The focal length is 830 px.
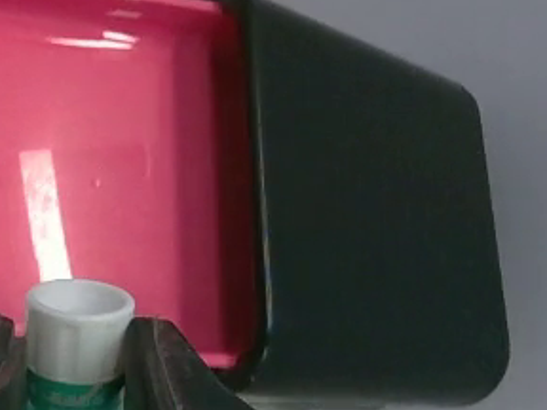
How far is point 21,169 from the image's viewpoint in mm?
351

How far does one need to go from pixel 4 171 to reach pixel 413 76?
23.4 centimetres

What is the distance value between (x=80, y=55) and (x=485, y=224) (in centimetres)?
24.5

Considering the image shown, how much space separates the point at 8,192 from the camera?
1.134 ft

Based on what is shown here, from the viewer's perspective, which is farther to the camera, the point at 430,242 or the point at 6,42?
the point at 430,242

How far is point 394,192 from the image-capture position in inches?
17.04

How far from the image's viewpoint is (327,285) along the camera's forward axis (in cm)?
37.7

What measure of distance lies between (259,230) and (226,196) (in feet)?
0.118

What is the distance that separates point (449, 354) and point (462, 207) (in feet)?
0.281

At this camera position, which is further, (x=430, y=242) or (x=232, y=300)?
(x=430, y=242)

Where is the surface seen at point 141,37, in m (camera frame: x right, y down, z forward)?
(-0.065, -0.082, 0.401)

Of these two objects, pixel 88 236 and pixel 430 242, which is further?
pixel 430 242

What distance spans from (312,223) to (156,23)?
122 mm

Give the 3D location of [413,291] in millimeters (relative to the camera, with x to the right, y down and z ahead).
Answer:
(65, 42, 425)

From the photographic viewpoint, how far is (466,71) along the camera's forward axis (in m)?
0.557

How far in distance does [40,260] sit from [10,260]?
0.014 meters

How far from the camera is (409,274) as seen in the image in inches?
16.72

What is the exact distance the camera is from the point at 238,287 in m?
0.362

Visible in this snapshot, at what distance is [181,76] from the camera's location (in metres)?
0.410

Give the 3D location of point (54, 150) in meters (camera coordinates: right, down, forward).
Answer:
(-0.099, -0.025, 0.362)

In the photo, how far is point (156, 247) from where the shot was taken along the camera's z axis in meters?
0.379
